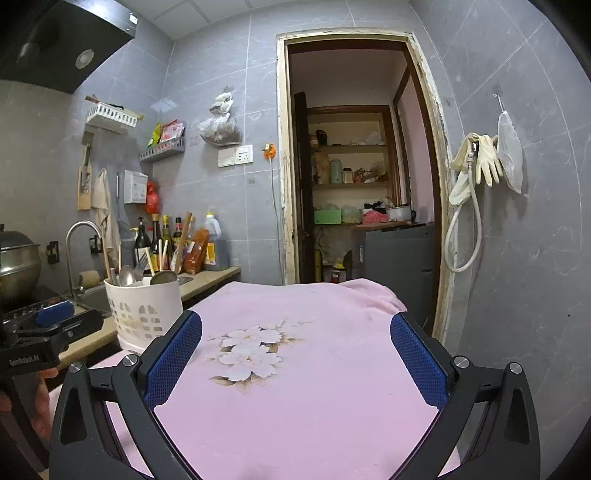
Input: the depth at the open doorway @ column 355, row 166? Give it in inches. Leave out the unit.
Output: 84
Input: Please give distance of the open doorway @ column 355, row 166 from the bare cloth @ column 314, row 369. Give it in inches. Leave out the unit.
Output: 86
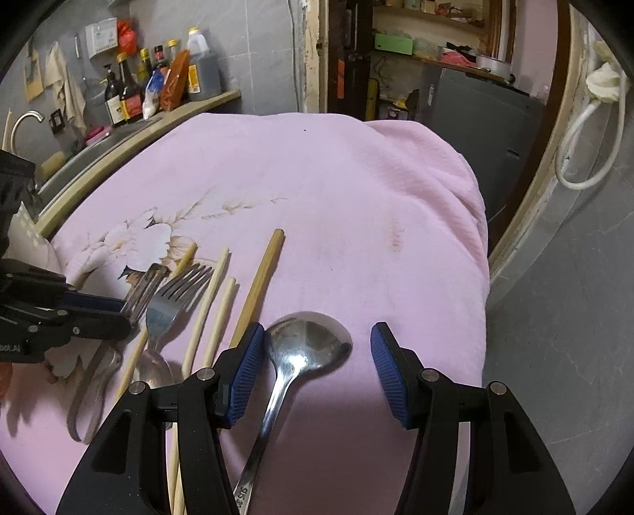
Input: the depth at the big ladle @ column 303, row 349? Give it in inches. Leave out the unit.
Output: 4
Input: Please give distance of the spot at column 356, row 93 from the spot at column 475, row 340. Give it in inches. Leave out the unit.
Output: 56
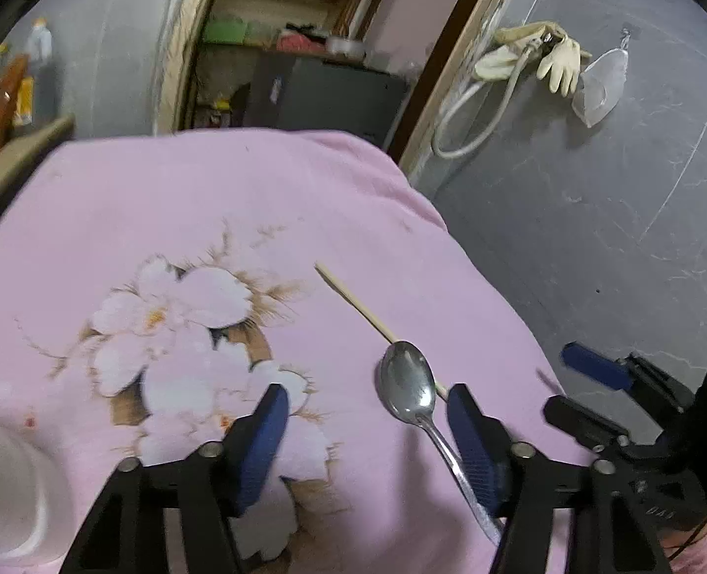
Input: the depth at the single wooden chopstick @ column 357, row 302? Give it in inches. Leave out the unit.
Output: 8
Input: Please give distance of the pink flowered cloth @ column 215, row 202 from the metal spoon @ column 408, row 386. Give it in inches. Leave out the unit.
Output: 8
